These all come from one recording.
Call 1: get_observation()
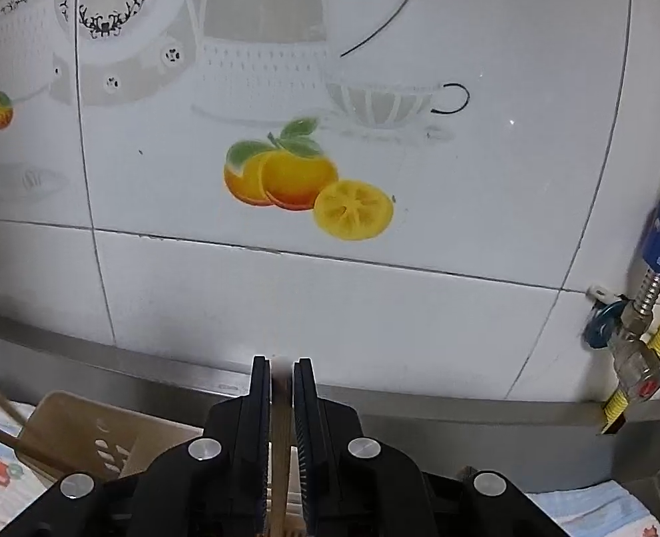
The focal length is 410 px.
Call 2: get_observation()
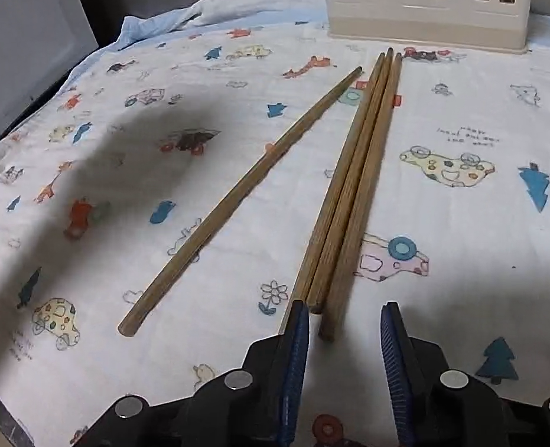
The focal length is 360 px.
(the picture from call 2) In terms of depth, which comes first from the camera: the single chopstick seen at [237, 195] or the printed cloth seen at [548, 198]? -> The printed cloth
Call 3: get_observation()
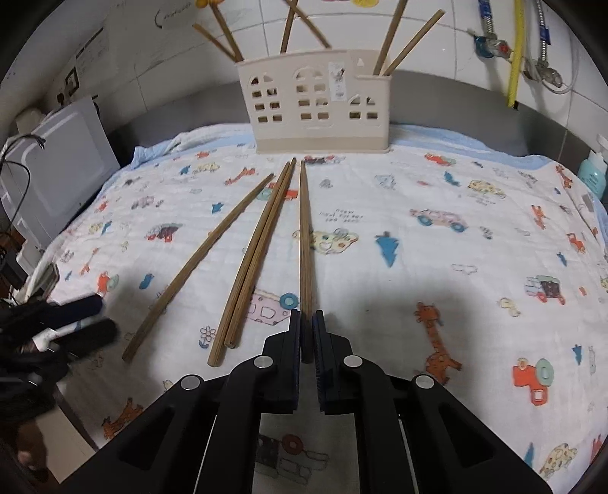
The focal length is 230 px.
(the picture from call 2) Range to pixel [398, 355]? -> Approximately 3.7in
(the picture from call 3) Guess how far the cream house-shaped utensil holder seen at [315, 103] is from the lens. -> Approximately 9.5in
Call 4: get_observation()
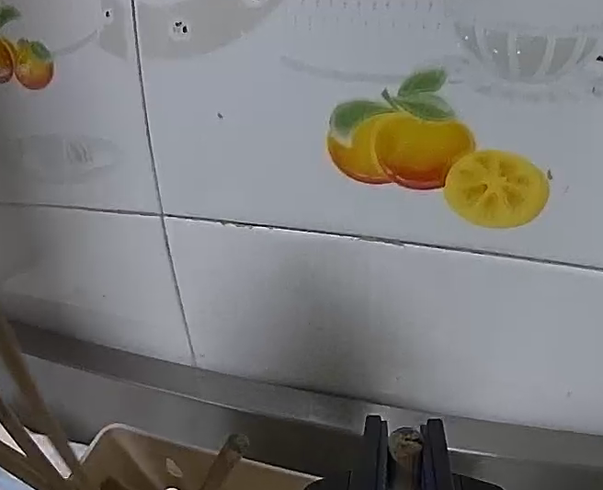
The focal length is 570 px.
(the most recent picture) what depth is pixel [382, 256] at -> Approximately 10.8in
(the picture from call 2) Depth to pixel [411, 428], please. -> Approximately 2.6in
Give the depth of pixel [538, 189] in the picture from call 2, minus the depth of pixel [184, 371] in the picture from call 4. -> -8.4in
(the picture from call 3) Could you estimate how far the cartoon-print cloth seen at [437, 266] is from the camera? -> Approximately 5.9in
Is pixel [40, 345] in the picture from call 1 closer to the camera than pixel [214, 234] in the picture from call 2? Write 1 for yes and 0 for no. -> 0
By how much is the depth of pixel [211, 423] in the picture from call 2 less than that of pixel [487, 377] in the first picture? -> 9.2in
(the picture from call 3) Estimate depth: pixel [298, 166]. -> Approximately 10.6in
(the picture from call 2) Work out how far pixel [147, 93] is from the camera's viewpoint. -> Approximately 13.0in
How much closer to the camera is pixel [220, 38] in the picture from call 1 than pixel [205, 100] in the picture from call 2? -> 3.8in
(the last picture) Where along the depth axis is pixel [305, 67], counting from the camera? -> Approximately 9.4in
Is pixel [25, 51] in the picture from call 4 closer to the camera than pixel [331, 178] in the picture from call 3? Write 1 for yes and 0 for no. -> 0
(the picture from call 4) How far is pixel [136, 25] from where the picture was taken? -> Approximately 10.2in
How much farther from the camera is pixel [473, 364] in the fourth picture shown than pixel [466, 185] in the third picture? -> 2.9in
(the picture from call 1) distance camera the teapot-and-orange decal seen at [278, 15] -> Approximately 7.2in
